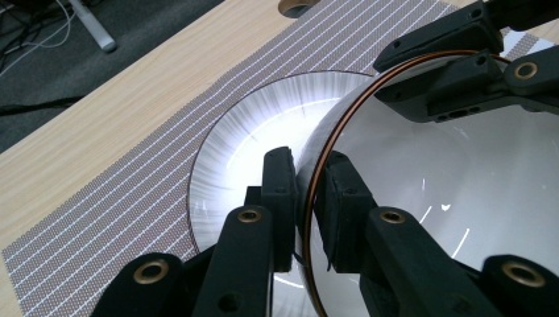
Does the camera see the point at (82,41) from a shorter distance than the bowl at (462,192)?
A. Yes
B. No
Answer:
B.
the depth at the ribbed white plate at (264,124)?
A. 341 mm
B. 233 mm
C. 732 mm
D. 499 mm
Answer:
B.
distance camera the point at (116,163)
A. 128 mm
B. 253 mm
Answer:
B.
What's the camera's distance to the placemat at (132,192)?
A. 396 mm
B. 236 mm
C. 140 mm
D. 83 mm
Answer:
B.
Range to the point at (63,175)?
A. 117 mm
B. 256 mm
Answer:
B.
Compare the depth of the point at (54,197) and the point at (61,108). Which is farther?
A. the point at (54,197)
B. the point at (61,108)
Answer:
B.
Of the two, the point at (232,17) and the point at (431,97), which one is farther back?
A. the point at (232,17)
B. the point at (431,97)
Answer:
A.
